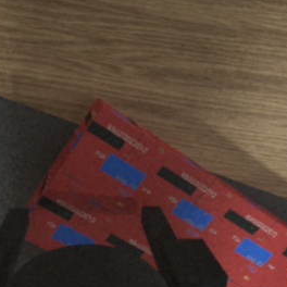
From the viewpoint of this photo, point (96, 95) is 20 centimeters away.
Between the box near (193, 207) and point (240, 162), the object deeper in the scene is point (240, 162).
Point (120, 34) sits 20 centimeters from the camera.
